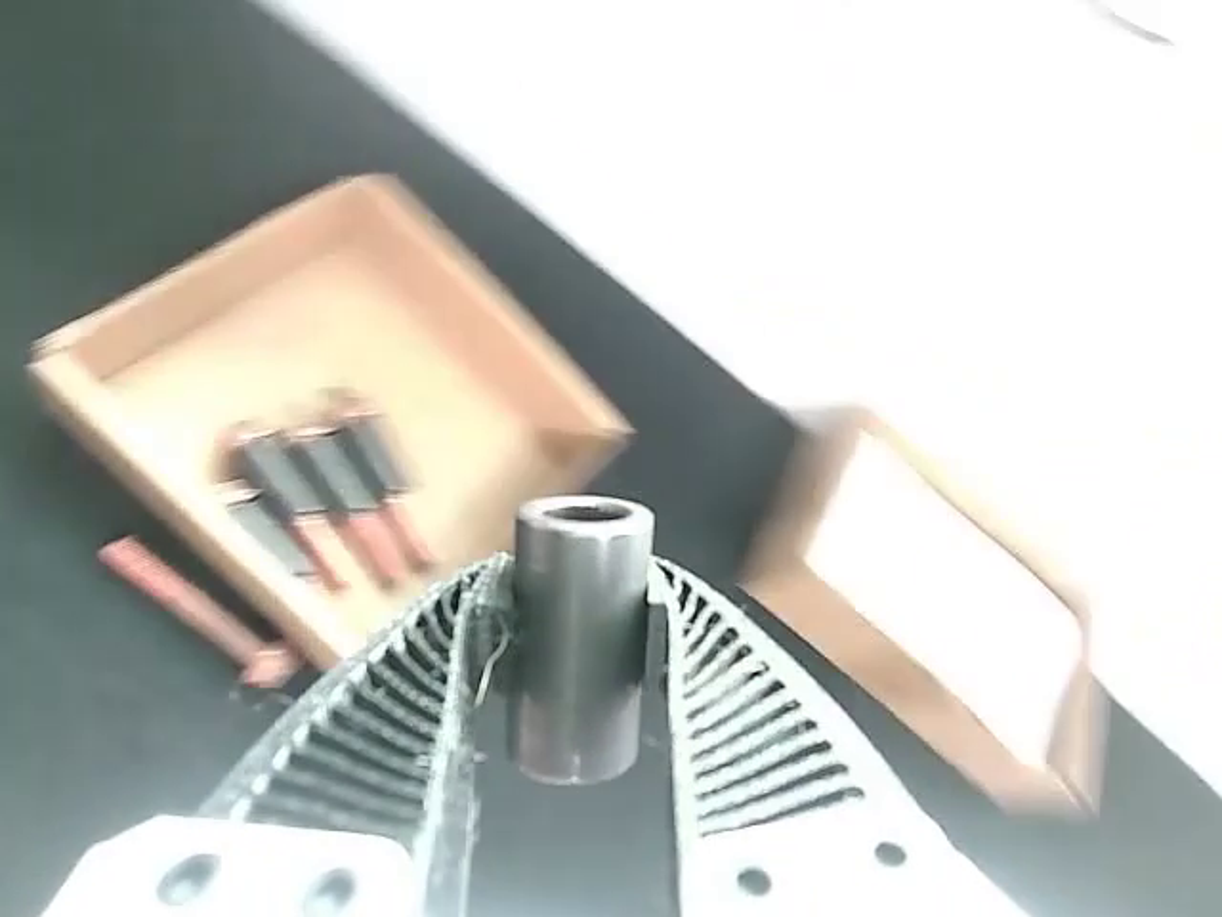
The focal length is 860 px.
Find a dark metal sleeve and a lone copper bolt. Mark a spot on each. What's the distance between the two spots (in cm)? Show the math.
Dark metal sleeve: at (579, 642), depth: about 12.2 cm
Lone copper bolt: at (184, 602), depth: about 31.6 cm
Offset across the image: about 15.8 cm
Depth offset = 31.6 - 12.2 = 19.4 cm
Total distance = sqrt(offset across the image^2 + depth offset^2) = sqrt(15.8^2 + 19.4^2) = 25.0 cm
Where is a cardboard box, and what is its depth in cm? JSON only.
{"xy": [476, 325], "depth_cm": 39.4}
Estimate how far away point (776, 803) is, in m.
0.087
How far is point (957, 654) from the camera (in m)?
0.460
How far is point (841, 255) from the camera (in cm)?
43.0
